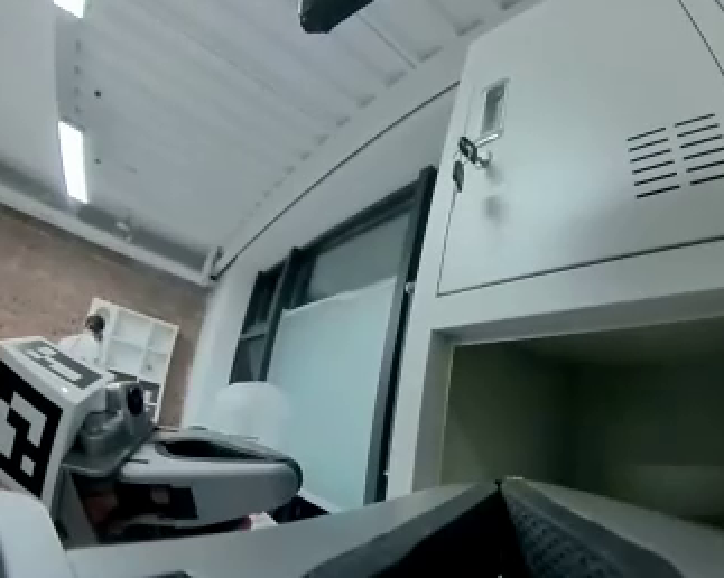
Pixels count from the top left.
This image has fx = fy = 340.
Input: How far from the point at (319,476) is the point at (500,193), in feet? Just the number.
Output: 6.1
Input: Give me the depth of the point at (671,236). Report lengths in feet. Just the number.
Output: 0.5
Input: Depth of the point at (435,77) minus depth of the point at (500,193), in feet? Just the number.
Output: 3.9
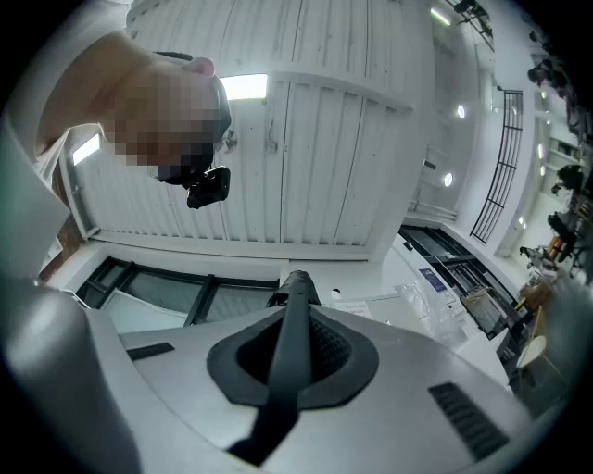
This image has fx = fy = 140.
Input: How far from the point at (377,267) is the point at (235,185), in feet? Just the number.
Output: 6.7
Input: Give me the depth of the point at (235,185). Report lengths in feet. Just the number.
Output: 4.6
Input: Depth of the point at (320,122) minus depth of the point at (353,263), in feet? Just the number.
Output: -2.2
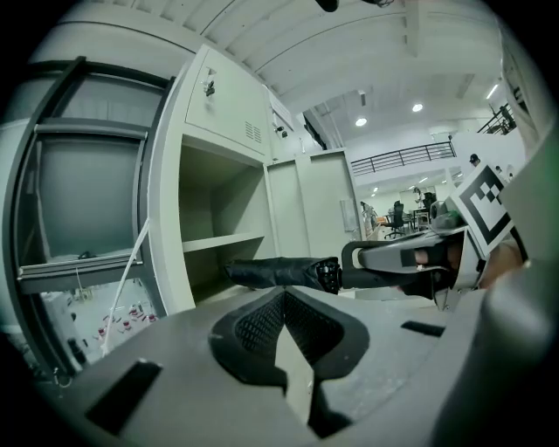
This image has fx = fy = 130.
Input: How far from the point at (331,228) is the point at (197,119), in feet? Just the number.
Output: 1.4
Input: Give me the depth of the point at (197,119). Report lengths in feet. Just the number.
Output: 0.7
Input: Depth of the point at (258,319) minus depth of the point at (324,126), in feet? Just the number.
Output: -13.5
